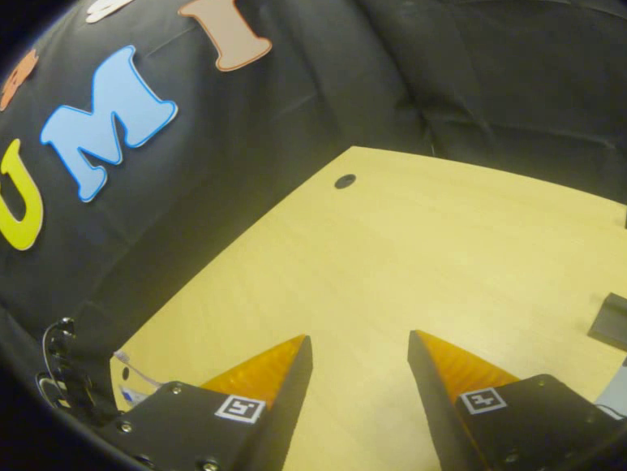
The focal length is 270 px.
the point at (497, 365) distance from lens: 17.0 cm
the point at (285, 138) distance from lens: 64.3 cm
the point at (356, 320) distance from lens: 30.2 cm
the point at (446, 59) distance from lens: 41.3 cm
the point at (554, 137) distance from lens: 32.1 cm
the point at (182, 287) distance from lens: 64.2 cm
